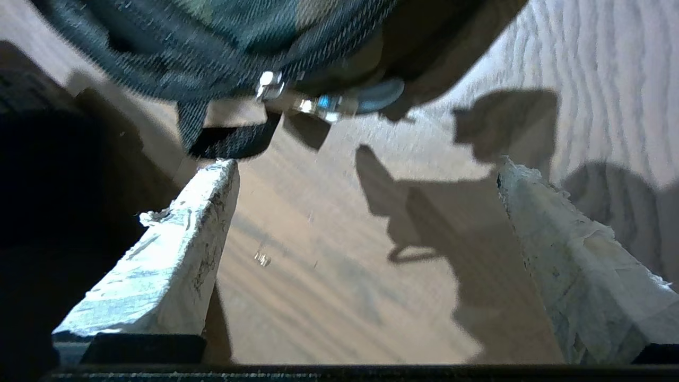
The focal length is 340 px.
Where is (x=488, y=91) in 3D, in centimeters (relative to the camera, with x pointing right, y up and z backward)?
(10.0, 7.0, -23.4)

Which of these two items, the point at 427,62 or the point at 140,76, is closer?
the point at 140,76

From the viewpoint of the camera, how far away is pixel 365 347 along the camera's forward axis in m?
0.332

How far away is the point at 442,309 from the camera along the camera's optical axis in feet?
0.955

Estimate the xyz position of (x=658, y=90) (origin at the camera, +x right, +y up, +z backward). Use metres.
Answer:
(0.195, 0.064, -0.209)

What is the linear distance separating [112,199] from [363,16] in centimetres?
38.5

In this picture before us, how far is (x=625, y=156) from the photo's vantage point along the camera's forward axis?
223 mm

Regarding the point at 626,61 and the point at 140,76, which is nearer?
the point at 140,76

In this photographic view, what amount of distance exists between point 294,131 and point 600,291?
24.5cm

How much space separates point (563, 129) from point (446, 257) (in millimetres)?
123

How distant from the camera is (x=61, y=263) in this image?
0.299 metres

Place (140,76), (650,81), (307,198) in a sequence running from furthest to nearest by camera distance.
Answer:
(307,198)
(650,81)
(140,76)

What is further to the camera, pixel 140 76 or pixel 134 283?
pixel 140 76

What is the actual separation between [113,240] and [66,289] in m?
0.088

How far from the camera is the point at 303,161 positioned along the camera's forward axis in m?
0.291

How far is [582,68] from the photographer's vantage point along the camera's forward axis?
0.216m

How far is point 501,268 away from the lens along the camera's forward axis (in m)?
0.265

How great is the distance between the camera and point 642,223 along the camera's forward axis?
0.754ft

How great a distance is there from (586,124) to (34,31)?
1.651ft

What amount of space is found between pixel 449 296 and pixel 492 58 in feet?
0.609

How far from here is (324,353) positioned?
1.161 ft

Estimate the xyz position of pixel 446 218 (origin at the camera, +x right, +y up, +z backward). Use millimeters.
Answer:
(81, -19, -266)

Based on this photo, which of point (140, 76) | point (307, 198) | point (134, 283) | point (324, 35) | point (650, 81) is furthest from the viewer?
point (307, 198)
